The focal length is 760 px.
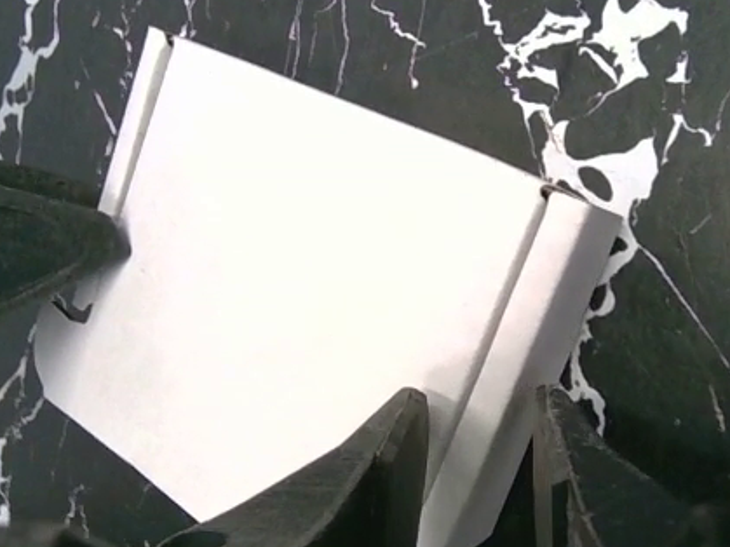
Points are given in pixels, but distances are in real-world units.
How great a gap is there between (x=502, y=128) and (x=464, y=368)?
6.2 centimetres

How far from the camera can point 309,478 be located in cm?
9.9

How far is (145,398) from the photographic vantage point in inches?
8.22

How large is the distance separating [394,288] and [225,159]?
0.061m

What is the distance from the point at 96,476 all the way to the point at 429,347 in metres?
0.153

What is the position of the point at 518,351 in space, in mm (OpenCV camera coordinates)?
(30, 15, 143)

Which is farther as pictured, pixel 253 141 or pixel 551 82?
pixel 253 141

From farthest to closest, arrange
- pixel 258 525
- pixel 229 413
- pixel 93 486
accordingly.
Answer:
pixel 93 486 → pixel 229 413 → pixel 258 525

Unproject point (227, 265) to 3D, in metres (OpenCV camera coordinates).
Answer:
(-0.032, -0.002, 0.193)

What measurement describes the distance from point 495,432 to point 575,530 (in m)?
0.070

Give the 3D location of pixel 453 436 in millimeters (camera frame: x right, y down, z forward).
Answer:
(18, 33, 150)

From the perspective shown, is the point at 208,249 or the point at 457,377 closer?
the point at 457,377

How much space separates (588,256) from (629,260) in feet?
0.057

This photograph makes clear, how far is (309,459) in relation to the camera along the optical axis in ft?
0.562

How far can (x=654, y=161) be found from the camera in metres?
0.155

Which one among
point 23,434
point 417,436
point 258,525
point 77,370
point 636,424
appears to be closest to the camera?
point 258,525

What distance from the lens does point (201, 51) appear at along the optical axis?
20.5 cm

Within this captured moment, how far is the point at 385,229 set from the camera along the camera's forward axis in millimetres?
163

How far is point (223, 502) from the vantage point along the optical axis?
187 mm

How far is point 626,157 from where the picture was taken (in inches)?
6.23

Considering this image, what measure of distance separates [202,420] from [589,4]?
13.4 cm

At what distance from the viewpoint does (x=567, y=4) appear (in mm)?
169

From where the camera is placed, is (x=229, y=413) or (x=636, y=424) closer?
(x=636, y=424)
